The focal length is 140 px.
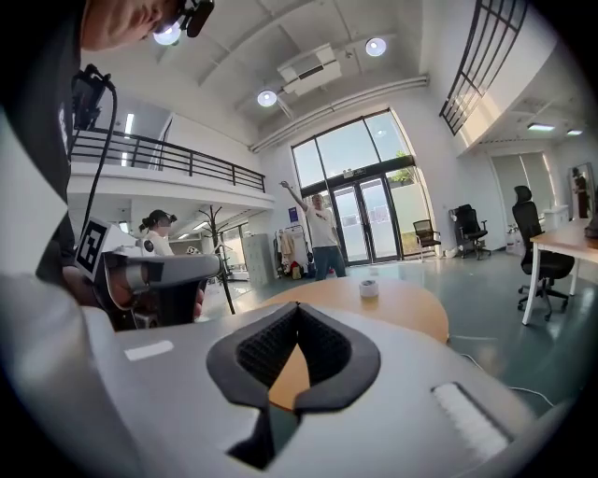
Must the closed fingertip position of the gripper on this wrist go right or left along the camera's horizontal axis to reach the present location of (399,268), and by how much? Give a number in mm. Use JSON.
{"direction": "right", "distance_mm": 2361}

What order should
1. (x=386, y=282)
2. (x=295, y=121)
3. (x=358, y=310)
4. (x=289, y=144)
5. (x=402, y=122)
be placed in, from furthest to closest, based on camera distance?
(x=289, y=144)
(x=295, y=121)
(x=402, y=122)
(x=386, y=282)
(x=358, y=310)

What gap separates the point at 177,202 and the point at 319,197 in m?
3.001

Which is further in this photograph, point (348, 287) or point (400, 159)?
point (400, 159)

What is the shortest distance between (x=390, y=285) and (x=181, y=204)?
13.463 ft

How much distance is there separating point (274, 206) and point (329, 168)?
7.447 feet

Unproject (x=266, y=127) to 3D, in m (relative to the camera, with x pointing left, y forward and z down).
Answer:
(1.270, 4.721, -4.190)

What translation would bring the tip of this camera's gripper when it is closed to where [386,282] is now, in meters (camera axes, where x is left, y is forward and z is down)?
(-0.589, 0.720, 0.273)

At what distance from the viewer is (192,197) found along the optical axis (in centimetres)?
255.3

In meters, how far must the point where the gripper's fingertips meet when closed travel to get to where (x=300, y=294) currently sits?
0.955

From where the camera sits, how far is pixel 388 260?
3559mm

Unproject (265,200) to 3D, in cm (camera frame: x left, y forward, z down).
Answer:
(113.0, 466.5, -113.9)

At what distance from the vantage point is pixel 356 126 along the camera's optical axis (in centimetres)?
372.7

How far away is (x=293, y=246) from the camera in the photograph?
451.1 centimetres

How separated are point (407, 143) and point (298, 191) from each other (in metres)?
3.618

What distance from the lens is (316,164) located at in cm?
442.3

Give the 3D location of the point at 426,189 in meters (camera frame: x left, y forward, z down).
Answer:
(-3.223, 2.761, -1.129)

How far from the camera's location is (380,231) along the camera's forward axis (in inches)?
144.01

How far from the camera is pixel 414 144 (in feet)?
9.002

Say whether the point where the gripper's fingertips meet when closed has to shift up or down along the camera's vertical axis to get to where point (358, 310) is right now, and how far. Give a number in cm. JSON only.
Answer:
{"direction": "down", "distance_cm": 32.3}

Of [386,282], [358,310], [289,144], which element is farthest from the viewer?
[289,144]

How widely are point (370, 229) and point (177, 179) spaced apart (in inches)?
191.71

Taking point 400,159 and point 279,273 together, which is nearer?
point 400,159

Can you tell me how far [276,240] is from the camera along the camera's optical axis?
4.771 m

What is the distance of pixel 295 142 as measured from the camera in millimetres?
4563

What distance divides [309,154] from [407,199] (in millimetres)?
3412

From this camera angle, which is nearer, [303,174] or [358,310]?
[358,310]
